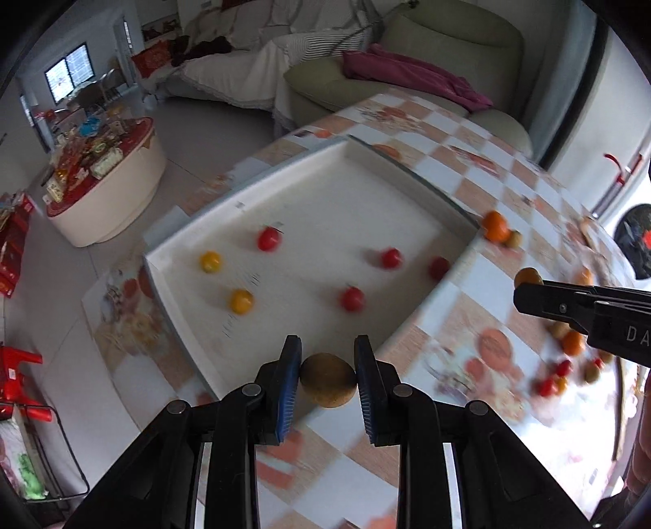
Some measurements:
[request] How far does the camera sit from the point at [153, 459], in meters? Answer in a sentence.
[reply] The point at [153, 459] is at a depth of 0.046 meters.
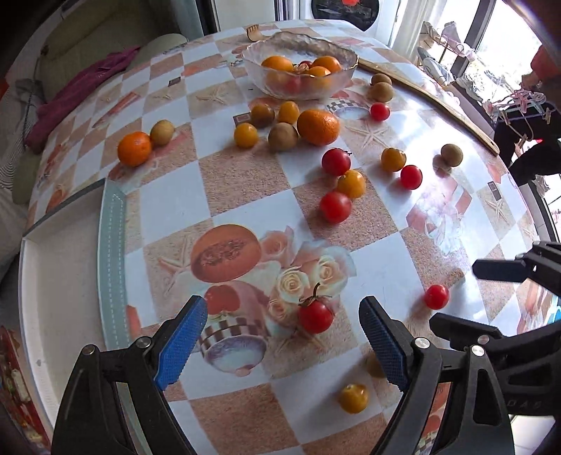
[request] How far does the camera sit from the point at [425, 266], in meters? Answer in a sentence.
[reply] The point at [425, 266] is at a depth of 0.143 meters.
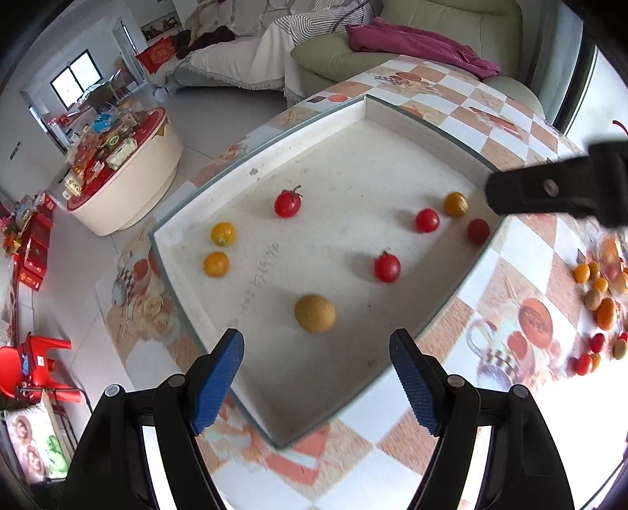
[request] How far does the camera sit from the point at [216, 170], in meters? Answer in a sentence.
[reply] The point at [216, 170] is at a depth of 0.255 meters.
